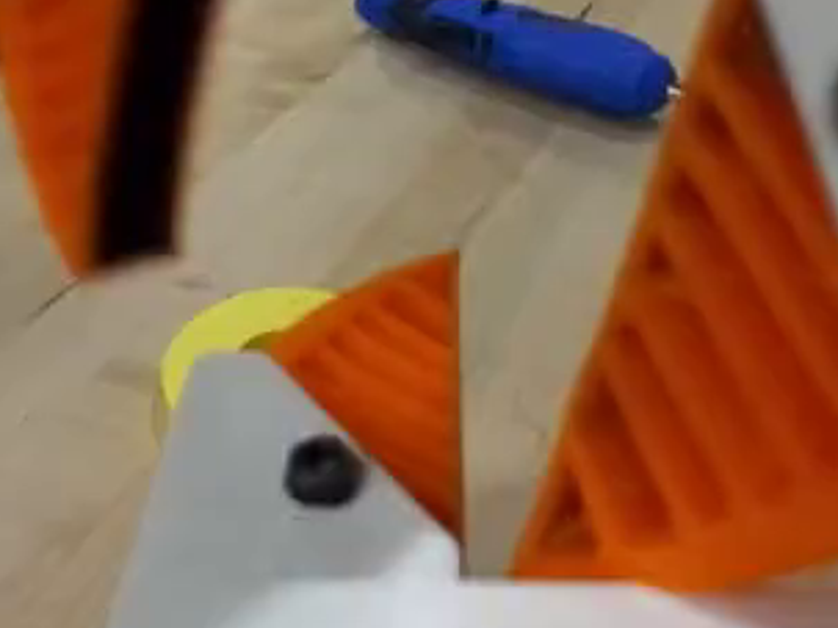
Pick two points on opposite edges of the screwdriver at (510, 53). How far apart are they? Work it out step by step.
Physical span ≈ 4.7 cm
Edges: (501, 85), (525, 5)
Span in pixels = sqrt((525 - 501)^2 + (85 - 5)^2) = 84 px
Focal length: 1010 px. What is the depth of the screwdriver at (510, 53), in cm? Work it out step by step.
Depth = focal length * physical span / span in pixels = 1010 * 4.7 / 84 = 56.5 cm
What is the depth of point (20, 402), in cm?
37.7
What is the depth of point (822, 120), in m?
0.090
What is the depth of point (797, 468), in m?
0.111
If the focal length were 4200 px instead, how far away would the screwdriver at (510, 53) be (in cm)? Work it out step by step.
Depth = focal length * physical span / span in pixels = 4200 * 4.7 / 84 = 235.0 cm
